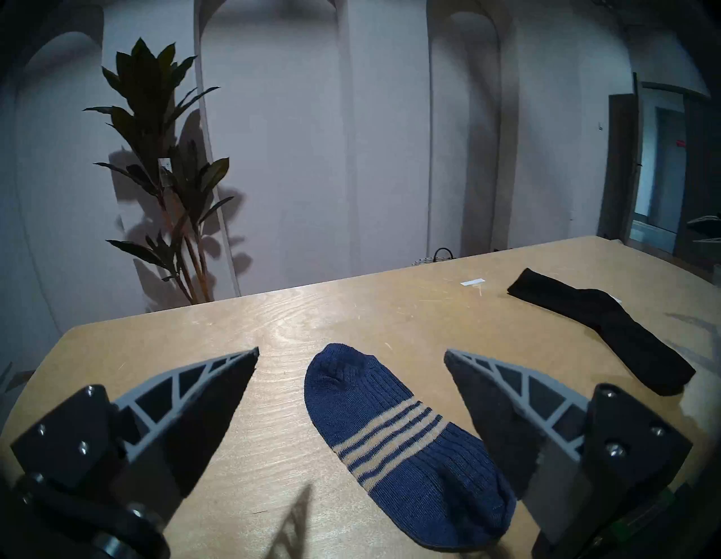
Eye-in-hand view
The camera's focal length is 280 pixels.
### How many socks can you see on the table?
There are two socks on the table.

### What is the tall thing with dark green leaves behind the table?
A plant

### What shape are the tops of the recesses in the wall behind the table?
Rounded arches

### distance from camera to the sock at column 394, row 441? Roughly is fine. Tell me briefly.
About 0.2 meters from the camera.

